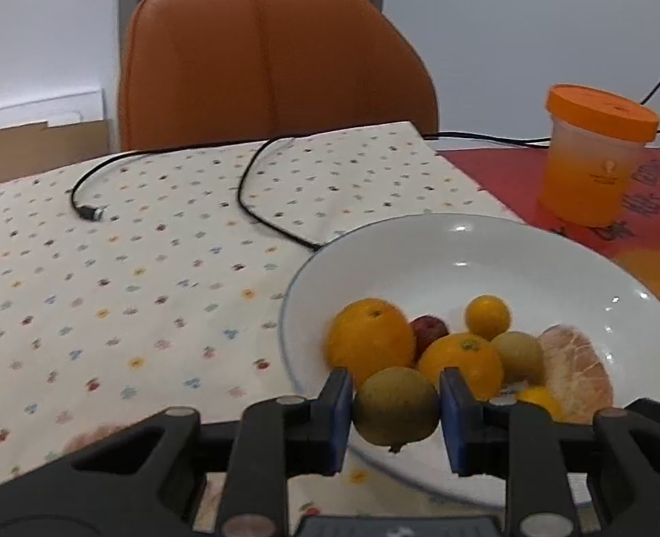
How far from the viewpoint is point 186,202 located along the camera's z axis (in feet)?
1.267

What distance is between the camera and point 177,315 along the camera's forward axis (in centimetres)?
27.6

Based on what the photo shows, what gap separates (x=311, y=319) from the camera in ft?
0.768

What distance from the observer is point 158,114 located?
0.495m

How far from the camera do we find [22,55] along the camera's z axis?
1.268m

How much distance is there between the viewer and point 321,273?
10.15 inches

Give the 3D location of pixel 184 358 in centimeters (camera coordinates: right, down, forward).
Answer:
(-7.5, 4.5, 24.9)

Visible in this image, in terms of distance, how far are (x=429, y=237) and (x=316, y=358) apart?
4.62 inches

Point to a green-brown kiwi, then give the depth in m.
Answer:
(396, 406), 0.127 m

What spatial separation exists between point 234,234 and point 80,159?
1346 millimetres

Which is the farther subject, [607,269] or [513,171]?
[513,171]

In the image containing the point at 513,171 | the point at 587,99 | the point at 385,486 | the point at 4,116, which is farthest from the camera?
the point at 4,116

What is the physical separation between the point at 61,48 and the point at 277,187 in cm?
134.5

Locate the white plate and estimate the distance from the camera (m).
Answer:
[540, 252], 0.290 m

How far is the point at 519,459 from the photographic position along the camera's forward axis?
0.254 ft

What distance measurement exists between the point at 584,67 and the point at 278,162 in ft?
2.399

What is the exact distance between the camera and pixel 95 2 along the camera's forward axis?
127.7cm

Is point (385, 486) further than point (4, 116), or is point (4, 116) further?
point (4, 116)

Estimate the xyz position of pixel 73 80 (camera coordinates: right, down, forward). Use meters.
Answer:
(-0.826, -0.575, 1.380)
